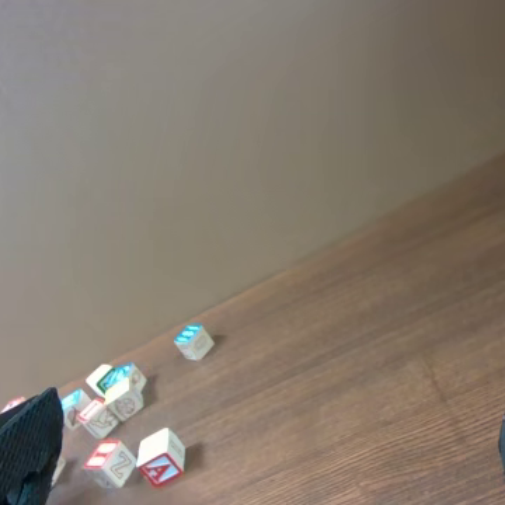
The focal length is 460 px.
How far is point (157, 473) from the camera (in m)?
0.38
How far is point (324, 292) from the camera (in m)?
0.53
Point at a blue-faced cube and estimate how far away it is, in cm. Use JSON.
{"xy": [194, 341], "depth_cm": 54.0}
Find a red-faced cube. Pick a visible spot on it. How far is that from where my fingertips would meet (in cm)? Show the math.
Where the fingertips would meet: at (280, 418), depth ≈ 9.5 cm
Red-faced cube: at (110, 465), depth ≈ 41.1 cm
Ahead = object depth - fingertip depth = 41.1 - 9.5 = 31.6 cm
Right of the fingertips ≈ -15.6 cm
Down from the fingertips ≈ 15.9 cm
Straight-line distance = √(ahead² + right² + down²) = √(31.6² + (-15.6)² + 15.9²) = 38.7 cm
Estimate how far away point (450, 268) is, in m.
0.45
